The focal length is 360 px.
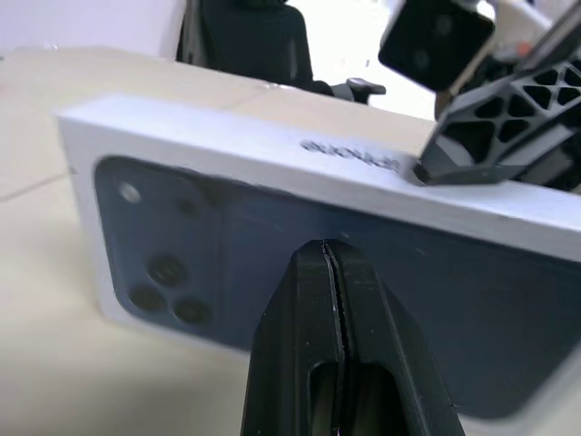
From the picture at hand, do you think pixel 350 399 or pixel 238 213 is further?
pixel 238 213

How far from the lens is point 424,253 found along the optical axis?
3.94 inches

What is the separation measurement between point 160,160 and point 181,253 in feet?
0.107

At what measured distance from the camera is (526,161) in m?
0.097

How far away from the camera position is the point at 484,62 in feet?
0.513

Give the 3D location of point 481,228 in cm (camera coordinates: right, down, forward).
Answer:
(5.0, 0.2, 9.3)

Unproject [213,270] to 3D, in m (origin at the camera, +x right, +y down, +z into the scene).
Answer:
(-0.026, 0.017, 0.120)

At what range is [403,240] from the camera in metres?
0.099

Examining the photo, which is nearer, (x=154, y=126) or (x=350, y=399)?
(x=350, y=399)

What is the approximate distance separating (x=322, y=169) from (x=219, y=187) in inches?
1.20

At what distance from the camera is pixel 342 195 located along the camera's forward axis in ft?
0.320

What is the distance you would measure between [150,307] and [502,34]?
18.8cm

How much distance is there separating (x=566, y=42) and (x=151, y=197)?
13.7cm

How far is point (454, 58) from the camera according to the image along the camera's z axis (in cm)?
16.4

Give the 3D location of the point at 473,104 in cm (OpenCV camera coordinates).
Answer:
(5.1, -3.2, 9.9)

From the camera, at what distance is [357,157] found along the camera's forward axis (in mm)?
107

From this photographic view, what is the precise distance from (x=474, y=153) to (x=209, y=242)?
8.3 centimetres

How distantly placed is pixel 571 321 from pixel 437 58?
12.6 cm

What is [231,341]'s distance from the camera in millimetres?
139

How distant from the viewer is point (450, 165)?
9.3 cm
